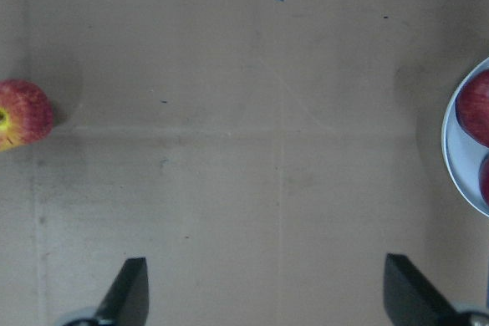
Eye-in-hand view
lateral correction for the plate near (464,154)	right
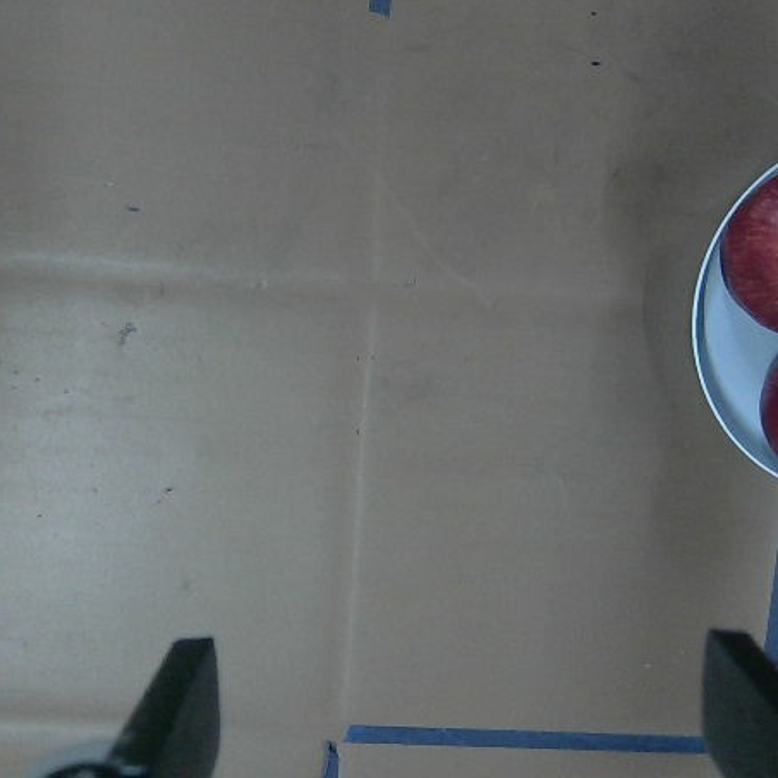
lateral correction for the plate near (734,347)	right
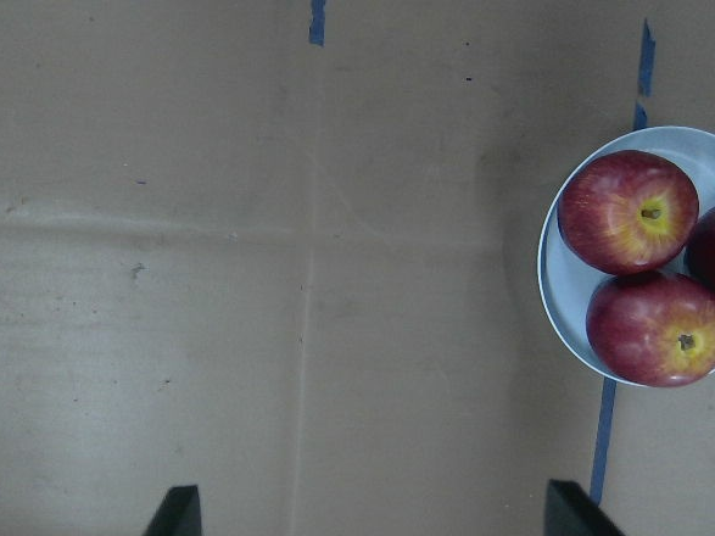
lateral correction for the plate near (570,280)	right
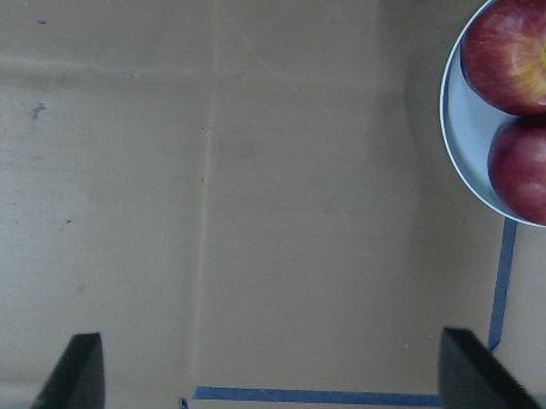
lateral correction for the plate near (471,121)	right
